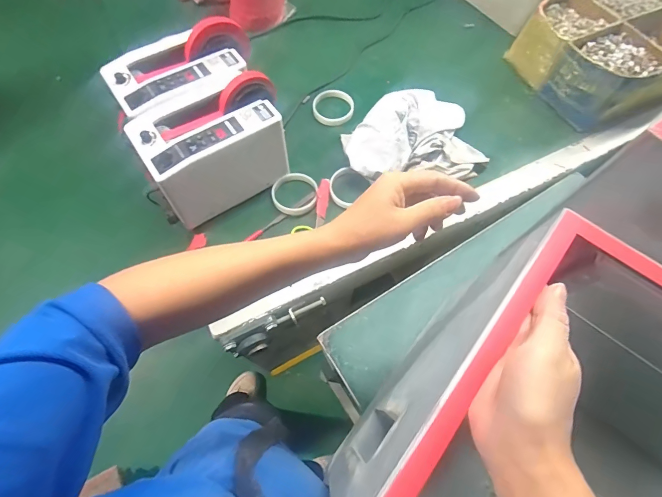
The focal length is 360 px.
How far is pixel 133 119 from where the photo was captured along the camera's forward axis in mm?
549

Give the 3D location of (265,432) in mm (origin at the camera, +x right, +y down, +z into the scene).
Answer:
(-88, 248, 479)

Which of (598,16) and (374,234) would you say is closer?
(374,234)

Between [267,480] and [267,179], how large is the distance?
453mm

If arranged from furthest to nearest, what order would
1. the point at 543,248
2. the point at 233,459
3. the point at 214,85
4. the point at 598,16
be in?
the point at 598,16, the point at 214,85, the point at 233,459, the point at 543,248

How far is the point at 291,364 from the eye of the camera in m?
1.215

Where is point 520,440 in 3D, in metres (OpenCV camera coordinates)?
(0.100, 0.101, 0.188)

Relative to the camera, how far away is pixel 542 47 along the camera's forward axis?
713 mm

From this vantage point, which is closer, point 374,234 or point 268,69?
point 374,234

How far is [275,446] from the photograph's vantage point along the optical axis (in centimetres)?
45.3

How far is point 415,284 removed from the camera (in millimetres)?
606

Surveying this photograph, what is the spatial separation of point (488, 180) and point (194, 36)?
0.576 metres

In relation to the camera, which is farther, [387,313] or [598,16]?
[598,16]

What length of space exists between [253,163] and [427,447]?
1.619 feet

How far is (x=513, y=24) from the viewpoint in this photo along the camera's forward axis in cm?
84.2

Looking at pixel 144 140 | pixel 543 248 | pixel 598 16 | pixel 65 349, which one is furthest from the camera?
pixel 598 16

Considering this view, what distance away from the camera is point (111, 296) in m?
0.261

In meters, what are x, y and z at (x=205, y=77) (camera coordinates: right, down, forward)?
(-0.207, -0.282, 0.585)

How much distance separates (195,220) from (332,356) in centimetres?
32.3

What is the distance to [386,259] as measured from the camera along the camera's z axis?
2.006 feet

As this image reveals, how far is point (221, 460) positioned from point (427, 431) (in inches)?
11.08

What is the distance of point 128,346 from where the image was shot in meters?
0.268

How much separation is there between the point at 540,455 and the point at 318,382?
108.3cm
